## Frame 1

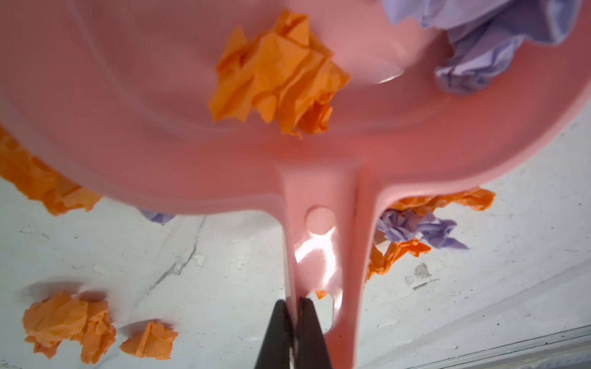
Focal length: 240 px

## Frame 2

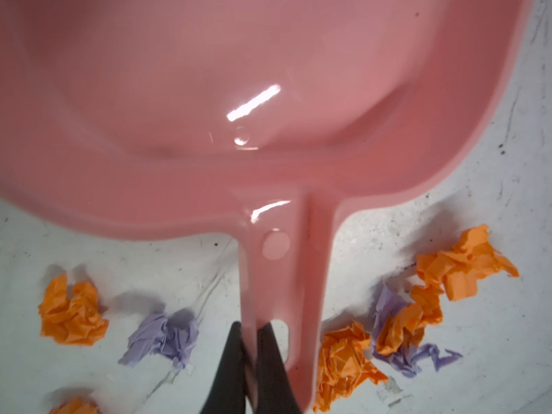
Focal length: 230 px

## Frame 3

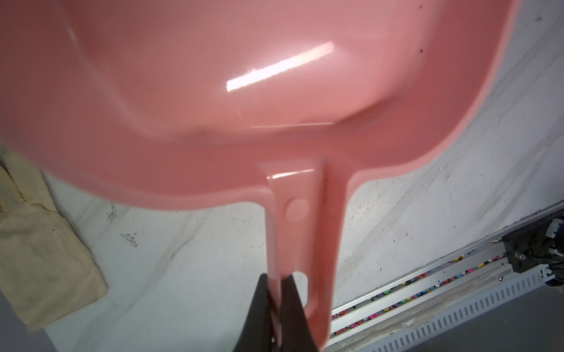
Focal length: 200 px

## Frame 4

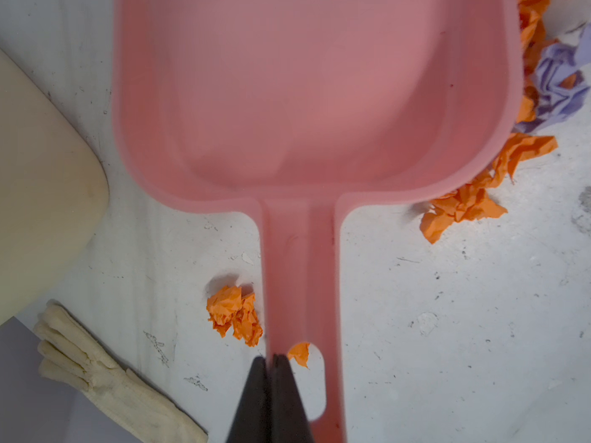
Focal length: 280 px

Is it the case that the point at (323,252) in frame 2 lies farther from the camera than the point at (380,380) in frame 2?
No.

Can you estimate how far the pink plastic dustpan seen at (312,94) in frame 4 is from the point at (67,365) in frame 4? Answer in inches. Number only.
17.0

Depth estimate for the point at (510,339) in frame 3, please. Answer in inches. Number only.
15.0

